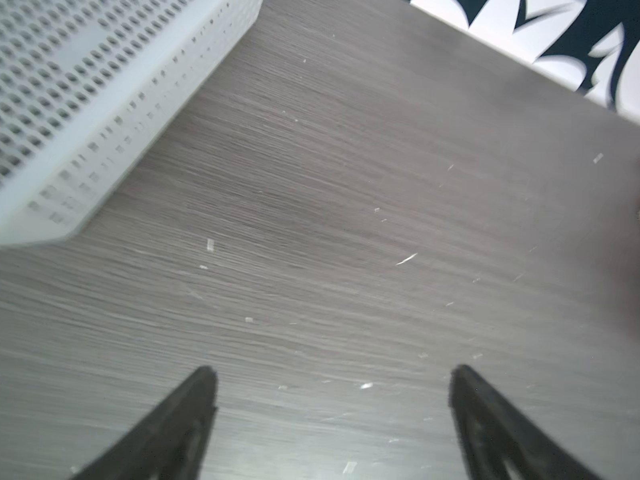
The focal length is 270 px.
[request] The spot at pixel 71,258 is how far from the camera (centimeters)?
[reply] 21.4 cm.
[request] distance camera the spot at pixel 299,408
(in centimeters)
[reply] 22.6 cm.
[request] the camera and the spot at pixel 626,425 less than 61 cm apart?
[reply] Yes.
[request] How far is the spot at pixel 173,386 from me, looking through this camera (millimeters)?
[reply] 210 mm.
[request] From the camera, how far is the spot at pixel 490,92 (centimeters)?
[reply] 36.4 cm.
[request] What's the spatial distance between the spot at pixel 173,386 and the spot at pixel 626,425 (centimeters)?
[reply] 46.6 cm.
